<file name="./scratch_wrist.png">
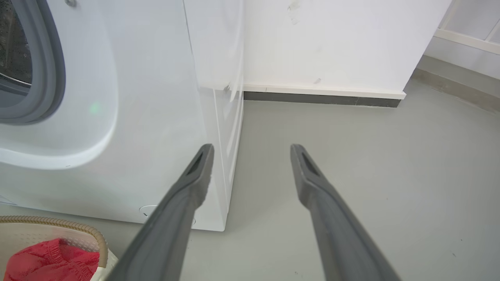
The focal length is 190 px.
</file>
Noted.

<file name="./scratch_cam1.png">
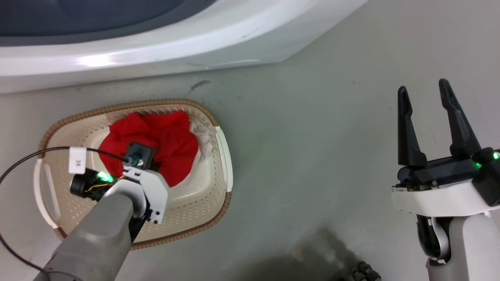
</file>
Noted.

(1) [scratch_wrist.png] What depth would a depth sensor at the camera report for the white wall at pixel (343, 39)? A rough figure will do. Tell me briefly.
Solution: Somewhere near 68 centimetres.
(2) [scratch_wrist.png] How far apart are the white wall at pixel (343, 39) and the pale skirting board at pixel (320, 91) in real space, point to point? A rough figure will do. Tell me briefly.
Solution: roughly 20 centimetres
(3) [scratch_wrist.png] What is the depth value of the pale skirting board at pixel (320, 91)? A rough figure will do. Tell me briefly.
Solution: I'd estimate 80 centimetres.
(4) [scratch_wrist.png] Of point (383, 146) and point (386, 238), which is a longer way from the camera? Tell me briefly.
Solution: My answer is point (383, 146).
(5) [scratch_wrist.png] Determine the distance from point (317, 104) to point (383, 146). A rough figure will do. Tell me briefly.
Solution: About 31 centimetres.
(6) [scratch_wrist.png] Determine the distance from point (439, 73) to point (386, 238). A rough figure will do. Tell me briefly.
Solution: roughly 110 centimetres
